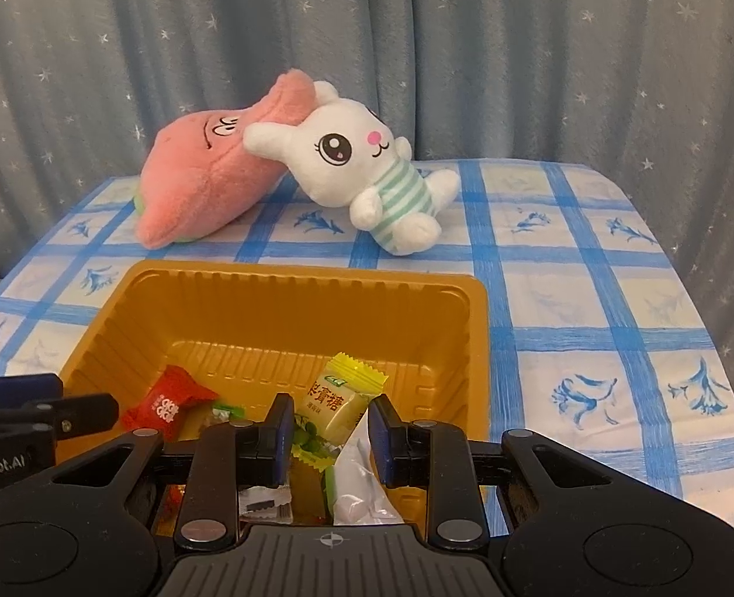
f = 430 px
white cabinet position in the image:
not in the image
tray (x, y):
(309, 282)
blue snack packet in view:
false
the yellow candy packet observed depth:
139 mm
